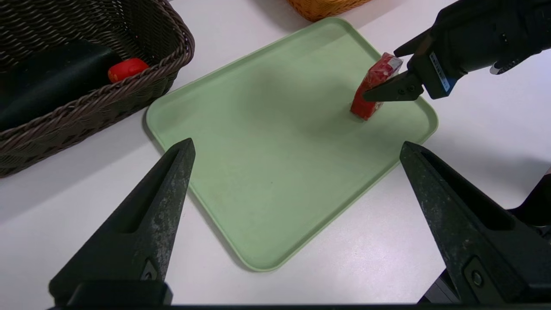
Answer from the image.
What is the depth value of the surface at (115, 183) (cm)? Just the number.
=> 33.5
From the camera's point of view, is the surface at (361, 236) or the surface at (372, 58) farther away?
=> surface at (372, 58)
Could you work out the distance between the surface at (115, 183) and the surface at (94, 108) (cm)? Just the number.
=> 10.4
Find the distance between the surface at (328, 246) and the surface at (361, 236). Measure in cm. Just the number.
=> 4.7
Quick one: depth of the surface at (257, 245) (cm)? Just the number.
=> 33.2
